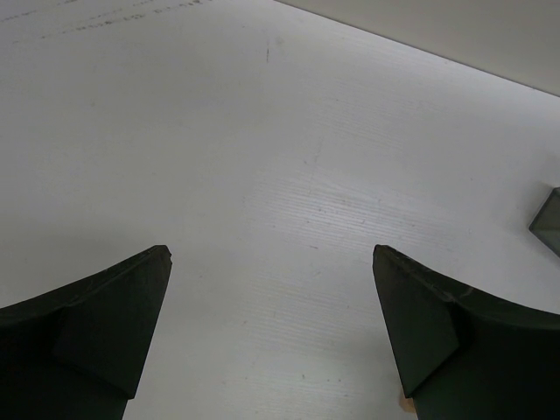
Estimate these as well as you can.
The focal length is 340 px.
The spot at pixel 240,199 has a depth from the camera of 15.1 in.
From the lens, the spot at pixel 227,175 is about 15.1 in away.
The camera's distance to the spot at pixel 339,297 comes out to 15.7 in.
